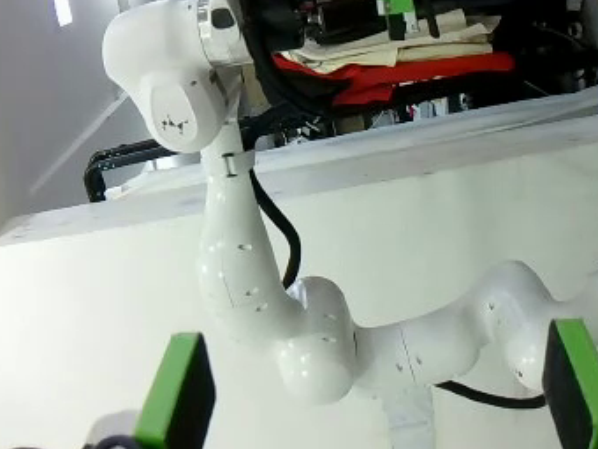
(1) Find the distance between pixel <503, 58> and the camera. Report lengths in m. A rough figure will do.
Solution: 1.9 m
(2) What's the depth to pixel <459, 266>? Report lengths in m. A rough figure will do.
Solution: 2.1 m
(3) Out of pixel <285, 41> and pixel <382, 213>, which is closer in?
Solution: pixel <285, 41>
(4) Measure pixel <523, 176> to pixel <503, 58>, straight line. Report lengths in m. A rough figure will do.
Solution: 0.4 m
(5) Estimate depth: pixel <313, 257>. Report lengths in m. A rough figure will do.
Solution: 2.1 m
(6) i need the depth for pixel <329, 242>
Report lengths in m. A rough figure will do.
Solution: 2.0 m
